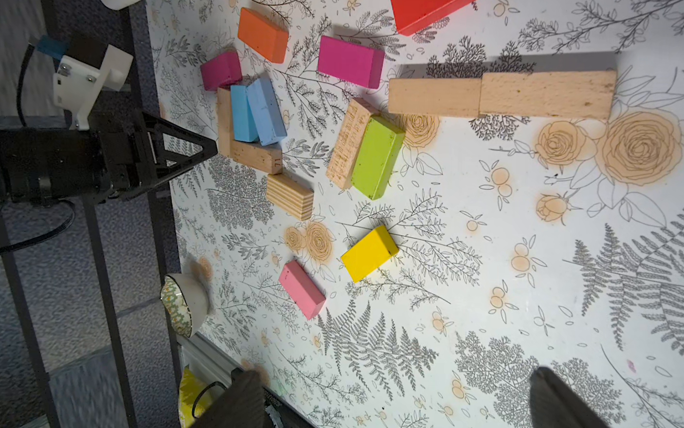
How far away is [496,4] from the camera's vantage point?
198 mm

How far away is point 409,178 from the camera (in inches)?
10.72

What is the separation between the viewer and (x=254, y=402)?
100 millimetres

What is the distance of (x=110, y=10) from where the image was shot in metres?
0.541

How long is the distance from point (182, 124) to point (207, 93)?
8.9 centimetres

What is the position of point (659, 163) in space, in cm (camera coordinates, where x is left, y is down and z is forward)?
(-17.9, -2.6, 15.7)

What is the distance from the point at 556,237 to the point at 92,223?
0.657 m

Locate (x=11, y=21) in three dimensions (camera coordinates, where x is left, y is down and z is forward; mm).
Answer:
(411, -229, 478)

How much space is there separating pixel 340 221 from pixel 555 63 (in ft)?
0.742

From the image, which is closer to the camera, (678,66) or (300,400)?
(678,66)

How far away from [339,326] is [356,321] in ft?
0.097

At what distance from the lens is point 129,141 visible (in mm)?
329

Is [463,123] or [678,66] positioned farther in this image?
[463,123]

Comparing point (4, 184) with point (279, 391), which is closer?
point (4, 184)

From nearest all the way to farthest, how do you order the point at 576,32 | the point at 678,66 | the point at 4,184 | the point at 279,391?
the point at 678,66 < the point at 576,32 < the point at 4,184 < the point at 279,391

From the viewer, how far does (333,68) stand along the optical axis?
0.931 ft

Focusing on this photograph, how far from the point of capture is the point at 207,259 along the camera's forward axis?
1.831 ft

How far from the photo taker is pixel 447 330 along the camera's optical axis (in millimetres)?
279

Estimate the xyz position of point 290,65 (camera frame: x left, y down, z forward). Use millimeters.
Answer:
(50, -141, 340)

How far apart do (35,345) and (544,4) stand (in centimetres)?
75.8

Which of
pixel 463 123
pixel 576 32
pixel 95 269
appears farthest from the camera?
pixel 95 269

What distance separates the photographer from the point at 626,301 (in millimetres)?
182

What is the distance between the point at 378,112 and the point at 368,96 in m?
0.017
